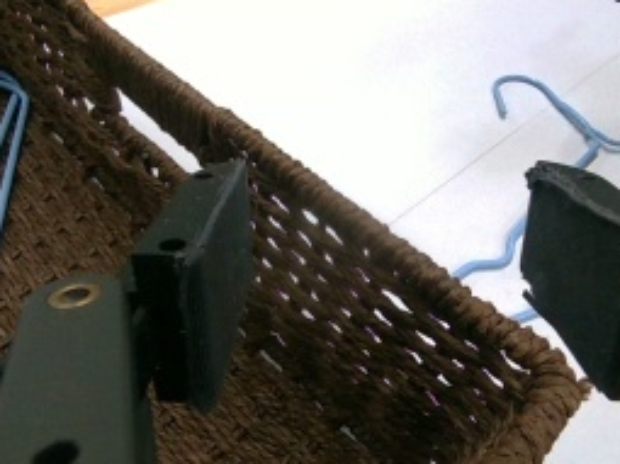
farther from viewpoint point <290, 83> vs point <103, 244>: point <290, 83>
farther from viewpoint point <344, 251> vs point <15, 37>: point <15, 37>
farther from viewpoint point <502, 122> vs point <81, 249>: point <502, 122>
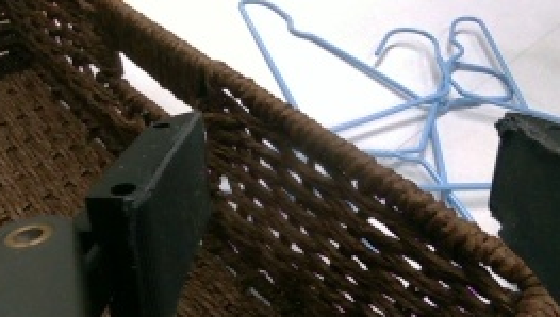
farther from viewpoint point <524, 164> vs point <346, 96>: point <346, 96>
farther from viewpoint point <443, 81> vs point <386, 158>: point <443, 81>
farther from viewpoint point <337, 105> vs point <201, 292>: point <337, 105>
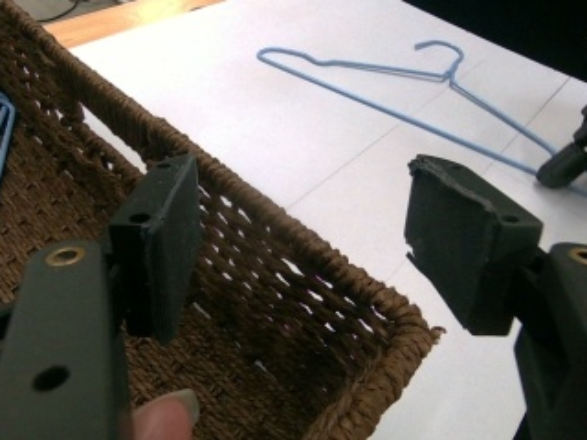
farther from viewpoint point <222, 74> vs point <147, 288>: point <222, 74>
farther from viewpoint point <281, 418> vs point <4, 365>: point <281, 418>
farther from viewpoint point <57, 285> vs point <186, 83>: point <186, 83>
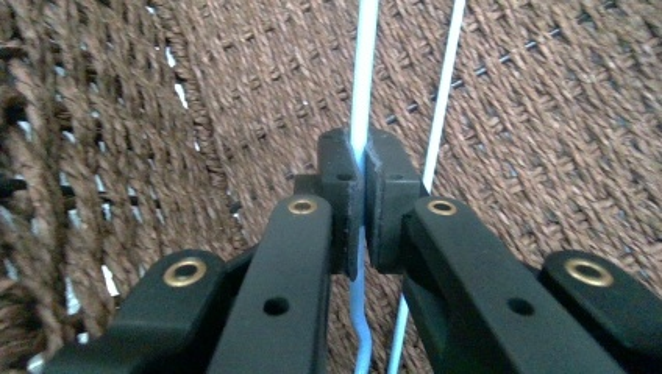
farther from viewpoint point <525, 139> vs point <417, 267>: point <525, 139>
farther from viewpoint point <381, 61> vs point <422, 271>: point <381, 61>
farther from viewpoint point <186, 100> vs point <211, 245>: point <186, 100>
